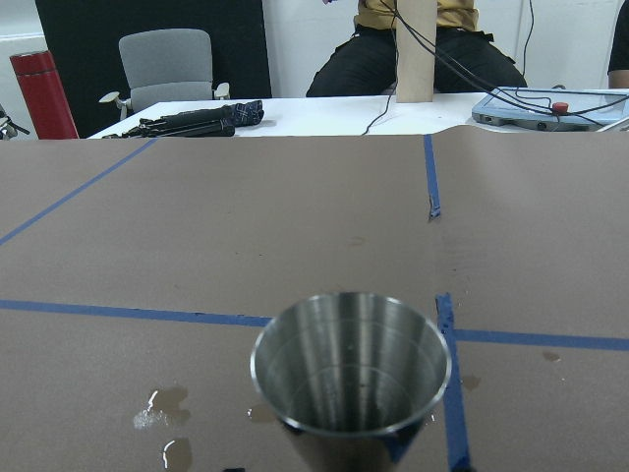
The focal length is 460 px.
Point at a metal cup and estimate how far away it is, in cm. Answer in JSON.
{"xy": [350, 368], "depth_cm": 14.0}
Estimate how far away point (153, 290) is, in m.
0.35
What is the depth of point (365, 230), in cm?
40.5
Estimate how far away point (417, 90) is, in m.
1.17
